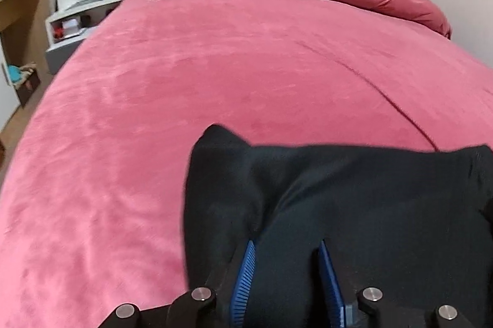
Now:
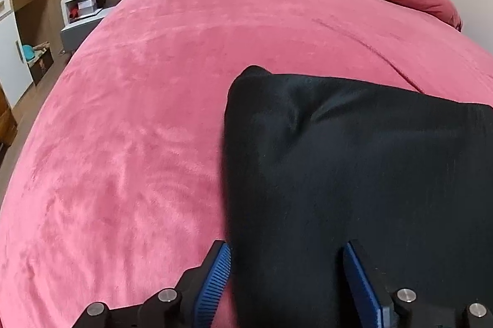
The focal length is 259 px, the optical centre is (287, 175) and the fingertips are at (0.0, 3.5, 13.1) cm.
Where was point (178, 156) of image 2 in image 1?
[142, 230]
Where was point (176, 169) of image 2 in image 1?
[141, 245]
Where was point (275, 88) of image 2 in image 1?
[238, 167]
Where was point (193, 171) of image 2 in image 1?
[158, 248]
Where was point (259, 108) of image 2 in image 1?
[219, 196]
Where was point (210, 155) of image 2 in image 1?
[175, 230]
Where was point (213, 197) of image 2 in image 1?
[180, 280]
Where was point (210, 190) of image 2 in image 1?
[177, 271]
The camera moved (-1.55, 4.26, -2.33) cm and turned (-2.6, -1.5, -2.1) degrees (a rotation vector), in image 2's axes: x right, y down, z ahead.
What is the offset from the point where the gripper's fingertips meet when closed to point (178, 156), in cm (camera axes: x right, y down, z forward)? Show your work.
In image 1: (142, 230)
Lens distortion: too large to triangulate
Estimated depth ≈ 18.1 cm
Right of the camera ≈ -8.1 cm
Down from the camera ≈ -1.4 cm
Offset = (right, down, depth) - fingertips = (-8.1, -1.4, 18.1) - (0.0, 3.5, 13.1) = (-8.1, -4.9, 5.0) cm
Is that point where the fingertips would close? no
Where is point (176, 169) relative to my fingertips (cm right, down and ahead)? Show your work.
In image 1: (141, 245)
Lens distortion: too large to triangulate
Estimated depth ≈ 17.3 cm
Right of the camera ≈ -7.9 cm
Down from the camera ≈ -0.4 cm
Offset = (right, down, depth) - fingertips = (-7.9, -0.4, 17.3) - (0.0, 3.5, 13.1) = (-7.9, -3.9, 4.2) cm
Is that point where the fingertips would close? no
